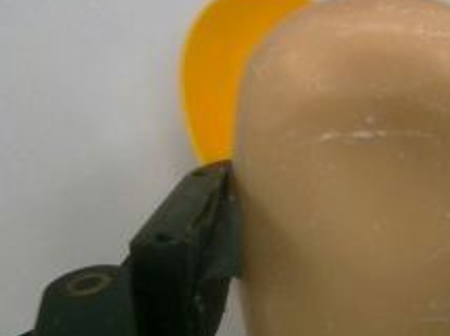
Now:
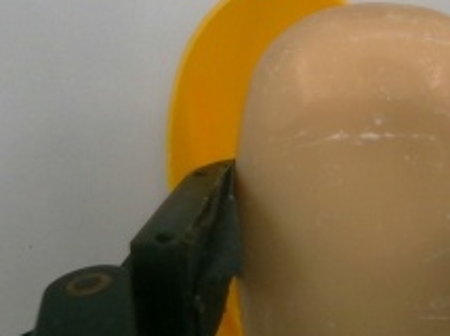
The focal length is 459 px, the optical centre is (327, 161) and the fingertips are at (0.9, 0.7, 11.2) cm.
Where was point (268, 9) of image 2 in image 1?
[249, 15]
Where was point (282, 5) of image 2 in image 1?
[264, 10]
